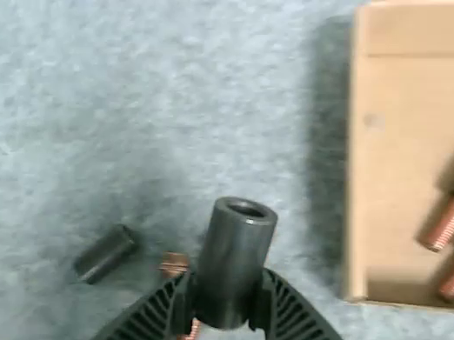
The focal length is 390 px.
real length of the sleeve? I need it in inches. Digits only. 1.6
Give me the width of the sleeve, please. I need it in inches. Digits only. 0.8
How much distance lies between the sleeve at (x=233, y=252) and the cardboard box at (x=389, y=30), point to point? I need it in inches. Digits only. 7.1
